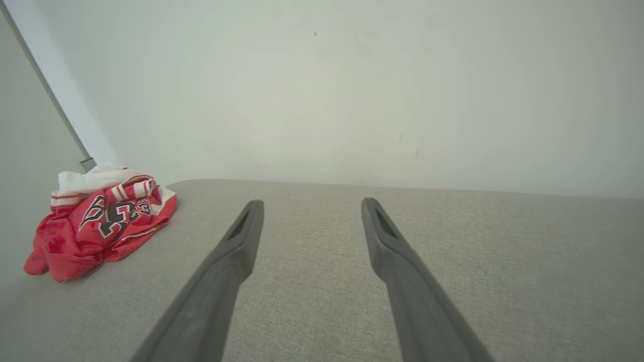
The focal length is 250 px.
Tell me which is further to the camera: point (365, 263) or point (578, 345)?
point (365, 263)

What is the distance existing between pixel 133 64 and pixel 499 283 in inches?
38.18

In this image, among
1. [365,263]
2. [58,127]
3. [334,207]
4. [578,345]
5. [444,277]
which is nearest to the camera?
[578,345]

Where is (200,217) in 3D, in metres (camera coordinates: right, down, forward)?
(-0.196, 0.028, 0.387)

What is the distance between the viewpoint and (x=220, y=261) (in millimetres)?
78

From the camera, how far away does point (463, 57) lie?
0.397 meters

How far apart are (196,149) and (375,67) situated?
57.7cm

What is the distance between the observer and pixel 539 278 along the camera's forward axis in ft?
0.661

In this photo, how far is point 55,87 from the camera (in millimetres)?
757

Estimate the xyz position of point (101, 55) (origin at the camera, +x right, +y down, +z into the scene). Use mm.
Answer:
(-686, -449, 716)

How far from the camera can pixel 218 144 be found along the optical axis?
704mm

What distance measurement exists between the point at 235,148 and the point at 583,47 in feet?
2.376

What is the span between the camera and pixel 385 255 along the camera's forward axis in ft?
0.272

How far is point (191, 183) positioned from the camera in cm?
56.4

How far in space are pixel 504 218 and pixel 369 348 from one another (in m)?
0.219

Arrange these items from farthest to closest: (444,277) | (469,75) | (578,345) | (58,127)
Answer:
(58,127), (469,75), (444,277), (578,345)

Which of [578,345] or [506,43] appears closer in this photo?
[578,345]

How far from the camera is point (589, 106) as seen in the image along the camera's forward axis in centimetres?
36.1

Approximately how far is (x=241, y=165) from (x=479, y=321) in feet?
2.185

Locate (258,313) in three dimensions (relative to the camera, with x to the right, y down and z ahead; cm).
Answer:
(-5.9, 10.2, 21.9)

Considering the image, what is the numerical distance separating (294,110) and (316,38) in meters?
0.151

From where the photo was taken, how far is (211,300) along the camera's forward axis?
6.6cm

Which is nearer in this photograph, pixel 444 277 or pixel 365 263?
pixel 444 277
